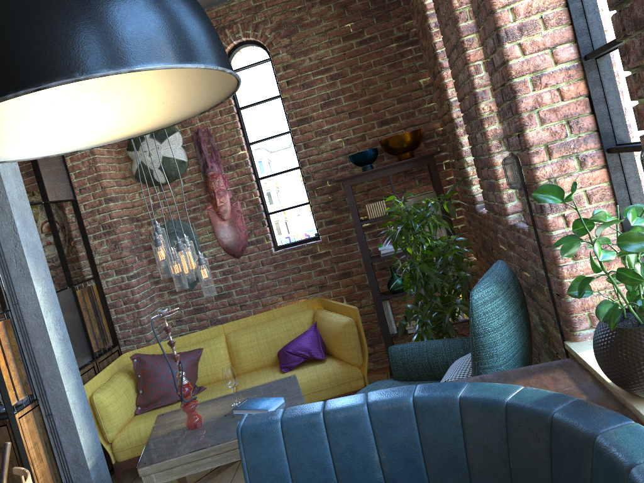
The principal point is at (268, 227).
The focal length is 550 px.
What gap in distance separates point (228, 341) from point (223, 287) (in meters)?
0.53

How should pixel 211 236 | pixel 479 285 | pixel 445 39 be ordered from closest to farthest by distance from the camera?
pixel 479 285, pixel 445 39, pixel 211 236

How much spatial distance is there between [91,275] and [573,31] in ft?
12.7

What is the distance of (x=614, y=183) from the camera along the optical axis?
2005 millimetres

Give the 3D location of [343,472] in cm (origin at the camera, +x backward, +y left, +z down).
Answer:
(-205, -28, 91)

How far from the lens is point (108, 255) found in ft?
15.1

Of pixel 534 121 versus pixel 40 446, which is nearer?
pixel 534 121

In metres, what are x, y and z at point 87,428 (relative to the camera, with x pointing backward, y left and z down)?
(-3.59, 1.17, 1.31)

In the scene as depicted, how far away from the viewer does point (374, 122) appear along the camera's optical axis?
4430 millimetres

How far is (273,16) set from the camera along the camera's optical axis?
449 cm

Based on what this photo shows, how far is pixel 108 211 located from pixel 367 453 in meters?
3.18

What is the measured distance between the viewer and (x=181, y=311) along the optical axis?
4903 millimetres

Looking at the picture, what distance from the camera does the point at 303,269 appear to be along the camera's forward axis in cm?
465

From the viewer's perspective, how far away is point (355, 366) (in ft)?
12.9

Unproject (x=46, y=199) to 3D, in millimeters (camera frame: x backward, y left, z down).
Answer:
(-4200, 1687, -209)

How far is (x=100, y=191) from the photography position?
4542mm

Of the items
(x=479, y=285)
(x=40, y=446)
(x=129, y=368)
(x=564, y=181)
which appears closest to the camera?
(x=564, y=181)

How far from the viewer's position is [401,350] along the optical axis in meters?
3.07

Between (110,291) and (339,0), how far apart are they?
3.00 metres

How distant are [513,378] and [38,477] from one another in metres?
2.85

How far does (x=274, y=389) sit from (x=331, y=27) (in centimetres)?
281

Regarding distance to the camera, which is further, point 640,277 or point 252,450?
point 252,450

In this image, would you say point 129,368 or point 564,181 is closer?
point 564,181
